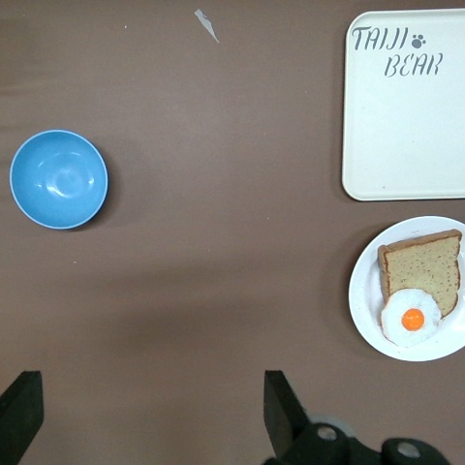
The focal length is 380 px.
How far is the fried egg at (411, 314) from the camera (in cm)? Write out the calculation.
Actual size ~ 8.9 cm
Edge pixels: (396, 343), (424, 291)
Size in pixels = sqrt((424 - 396)**2 + (343 - 291)**2) = 59 px
Depth = focal length * actual size / size in pixels = 380 * 8.9 / 59 = 57.3 cm
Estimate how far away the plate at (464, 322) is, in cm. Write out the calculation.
Actual size ~ 22.1 cm
Edge pixels: (417, 217), (417, 360)
Size in pixels = 360 - 217 = 143 px
Depth = focal length * actual size / size in pixels = 380 * 22.1 / 143 = 58.7 cm
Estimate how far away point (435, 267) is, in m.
0.539
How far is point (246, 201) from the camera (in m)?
0.565
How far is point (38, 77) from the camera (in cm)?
54.4
